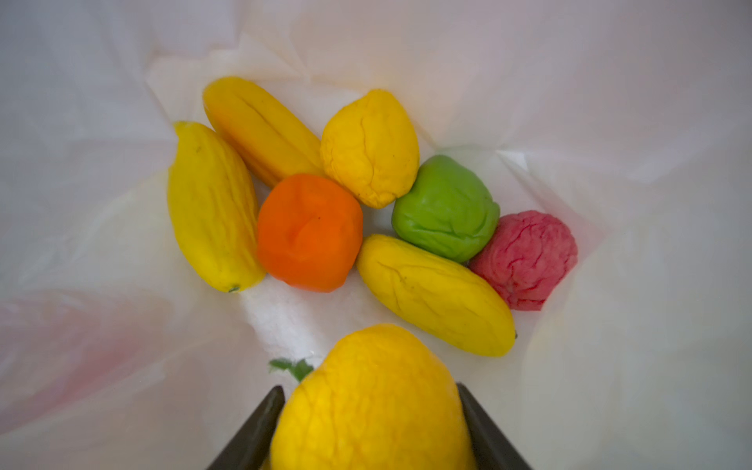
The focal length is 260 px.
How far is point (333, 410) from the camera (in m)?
0.067
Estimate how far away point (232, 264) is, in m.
0.170
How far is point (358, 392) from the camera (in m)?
0.069
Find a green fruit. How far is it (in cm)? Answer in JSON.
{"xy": [445, 216], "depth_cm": 17.8}
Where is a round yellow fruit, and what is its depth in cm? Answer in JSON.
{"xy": [374, 410], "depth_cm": 6.6}
